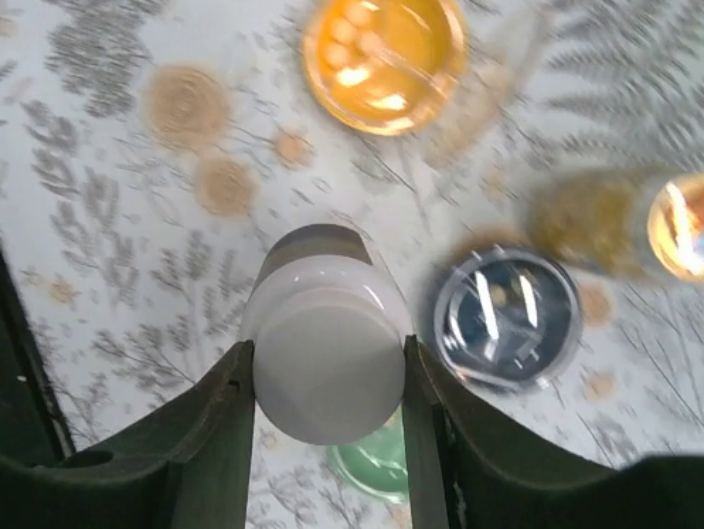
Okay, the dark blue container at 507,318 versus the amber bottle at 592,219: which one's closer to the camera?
amber bottle
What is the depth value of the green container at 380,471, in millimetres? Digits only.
280
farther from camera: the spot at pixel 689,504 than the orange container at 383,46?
no
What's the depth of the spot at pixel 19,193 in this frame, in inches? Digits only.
10.5
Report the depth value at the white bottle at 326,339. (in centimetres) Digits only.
13.8
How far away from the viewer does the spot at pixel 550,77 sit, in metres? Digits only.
0.276
